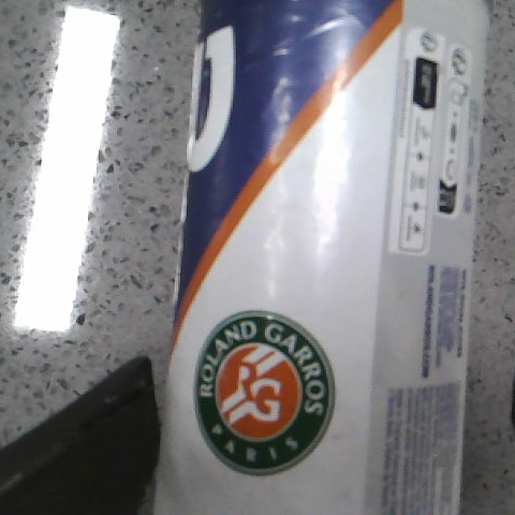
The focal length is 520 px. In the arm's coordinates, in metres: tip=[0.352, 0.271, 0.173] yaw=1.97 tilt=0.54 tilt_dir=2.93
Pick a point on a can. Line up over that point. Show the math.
Can: pixel (315, 383)
Going straight down, the gripper lands at: (336, 388)
Gap right in the image ≈ -0.014 m
Gap up in the image ≈ 0.007 m
Image right, in the arm's axes = (cos(yaw), sin(yaw)) = (cos(1.97), sin(1.97)) = (-0.389, 0.921)
Image up, in the arm's axes = (-sin(yaw), cos(yaw)) = (-0.921, -0.389)
Move = gap right × image right + gap up × image up = -0.014 × (-0.389, 0.921) + 0.007 × (-0.921, -0.389) = (-0.001, -0.016) m
New position = tip + move = (0.352, 0.271) + (-0.001, -0.016) = (0.351, 0.255) m
Distance to move = √((-0.001)² + (-0.016)²) = 0.016 m
Lined up already (within 0.02 m)? 0.016 < 0.02, so yes
